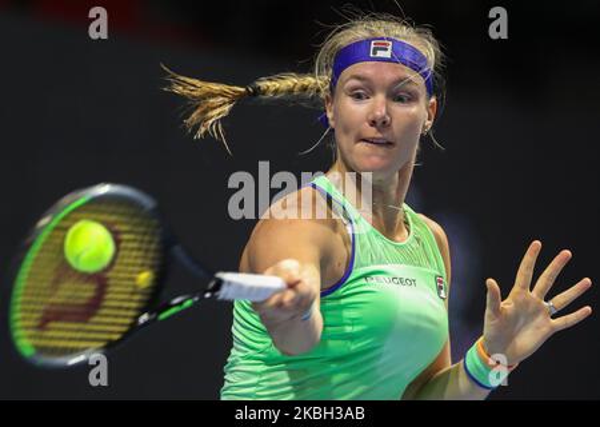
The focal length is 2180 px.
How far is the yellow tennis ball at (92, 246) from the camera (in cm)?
424.2
